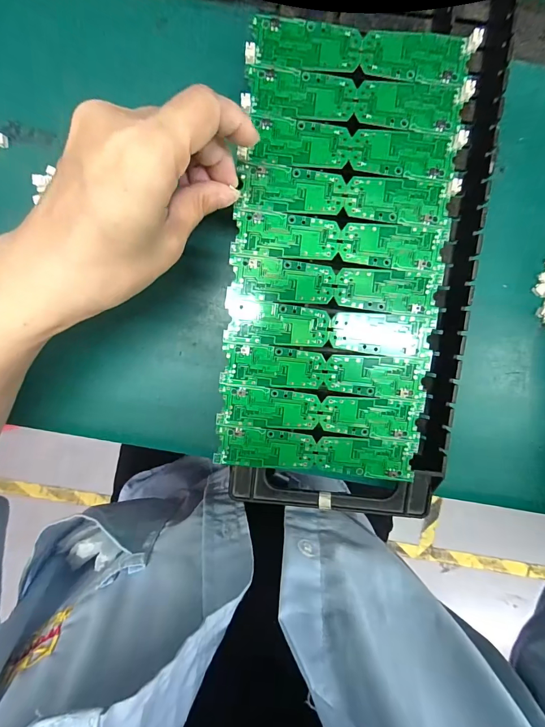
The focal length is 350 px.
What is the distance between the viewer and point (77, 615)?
0.553 ft

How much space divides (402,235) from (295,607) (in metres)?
0.21

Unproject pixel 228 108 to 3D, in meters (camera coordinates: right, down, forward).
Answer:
(-0.018, -0.106, 0.145)

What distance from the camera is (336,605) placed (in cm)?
17.6

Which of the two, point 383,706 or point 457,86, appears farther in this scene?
point 457,86

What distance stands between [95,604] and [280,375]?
150 mm

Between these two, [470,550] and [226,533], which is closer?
[226,533]

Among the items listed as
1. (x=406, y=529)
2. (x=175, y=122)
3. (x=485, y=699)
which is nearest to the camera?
(x=175, y=122)

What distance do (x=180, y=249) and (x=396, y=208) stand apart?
0.13 m

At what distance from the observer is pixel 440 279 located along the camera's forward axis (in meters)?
0.21

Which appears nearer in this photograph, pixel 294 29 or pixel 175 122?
pixel 175 122

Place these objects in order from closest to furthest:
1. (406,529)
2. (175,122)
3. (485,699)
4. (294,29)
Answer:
(175,122) → (485,699) → (294,29) → (406,529)

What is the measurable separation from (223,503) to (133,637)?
97mm

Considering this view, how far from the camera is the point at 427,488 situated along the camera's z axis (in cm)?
23.8

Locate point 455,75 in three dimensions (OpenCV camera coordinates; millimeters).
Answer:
(103, -162, 196)

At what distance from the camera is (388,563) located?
212mm

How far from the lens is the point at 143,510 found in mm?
262

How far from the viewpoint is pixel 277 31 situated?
0.19 meters

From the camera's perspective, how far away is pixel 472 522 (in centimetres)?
112.2

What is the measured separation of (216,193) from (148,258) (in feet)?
0.19

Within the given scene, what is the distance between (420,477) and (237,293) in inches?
6.84

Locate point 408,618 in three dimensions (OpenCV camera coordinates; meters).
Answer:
(0.072, 0.136, 0.185)

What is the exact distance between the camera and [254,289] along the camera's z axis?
209 millimetres
